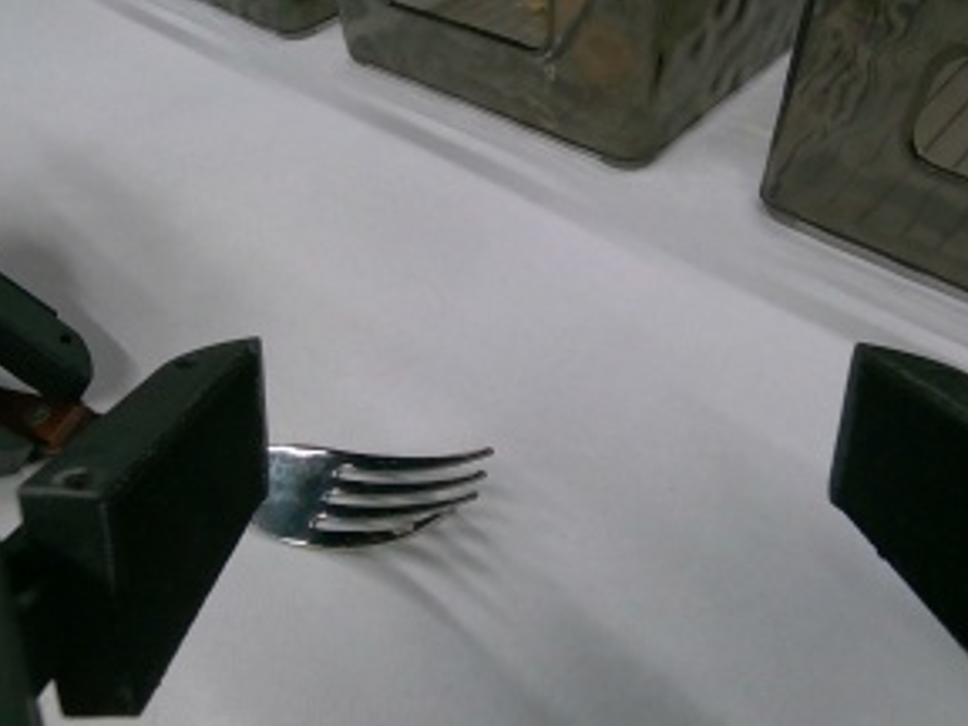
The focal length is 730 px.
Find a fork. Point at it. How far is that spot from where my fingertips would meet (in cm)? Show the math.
Where the fingertips would meet: pixel (534, 365), depth ≈ 11.2 cm
Fork: pixel (351, 499), depth ≈ 16.3 cm
Ahead = object depth - fingertip depth = 16.3 - 11.2 = 5.1 cm
Right of the fingertips ≈ -3.7 cm
Down from the fingertips ≈ 3.3 cm
Distance = √(ahead² + right² + down²) = √(5.1² + (-3.7)² + 3.3²) = 7.1 cm
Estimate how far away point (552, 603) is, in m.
0.142
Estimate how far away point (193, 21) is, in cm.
35.5
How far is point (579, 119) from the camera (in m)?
0.238
